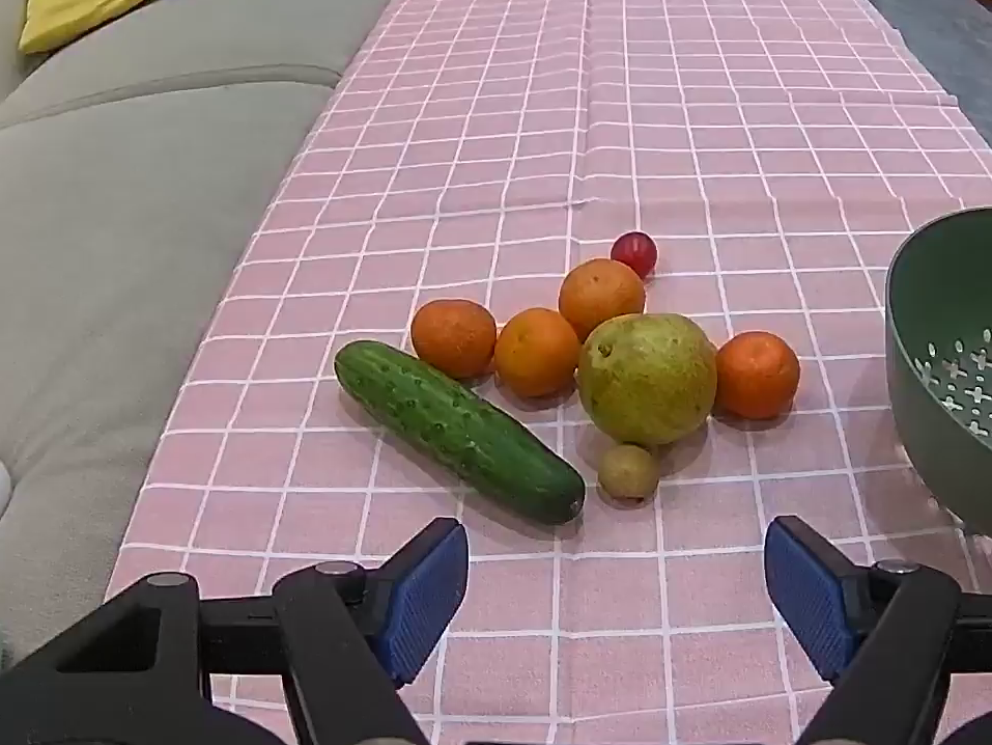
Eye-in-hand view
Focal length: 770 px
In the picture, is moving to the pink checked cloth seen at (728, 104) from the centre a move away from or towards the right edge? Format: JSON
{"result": "towards"}
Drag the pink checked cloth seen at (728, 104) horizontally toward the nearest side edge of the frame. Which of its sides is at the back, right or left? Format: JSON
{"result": "left"}
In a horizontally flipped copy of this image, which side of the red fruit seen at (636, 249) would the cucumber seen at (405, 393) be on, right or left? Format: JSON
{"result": "right"}
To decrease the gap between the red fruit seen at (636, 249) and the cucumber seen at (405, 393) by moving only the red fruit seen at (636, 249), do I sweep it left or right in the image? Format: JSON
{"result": "left"}
